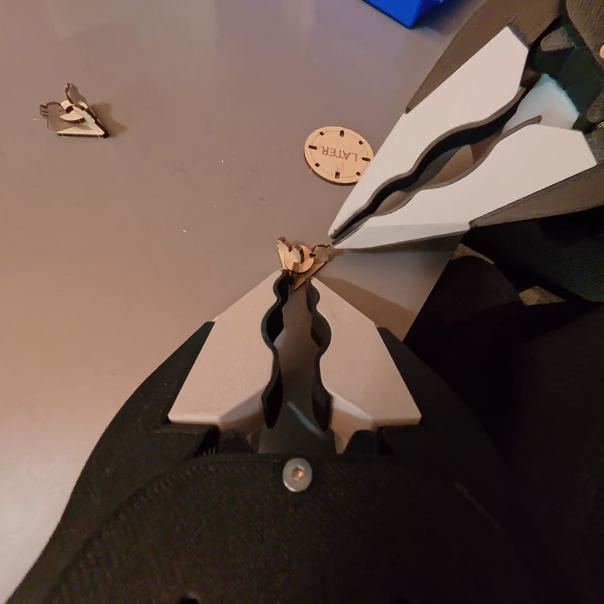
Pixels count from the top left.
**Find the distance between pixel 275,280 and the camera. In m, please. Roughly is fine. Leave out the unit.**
0.12

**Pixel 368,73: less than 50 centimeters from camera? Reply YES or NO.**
YES

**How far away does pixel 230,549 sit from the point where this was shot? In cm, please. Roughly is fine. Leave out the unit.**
4

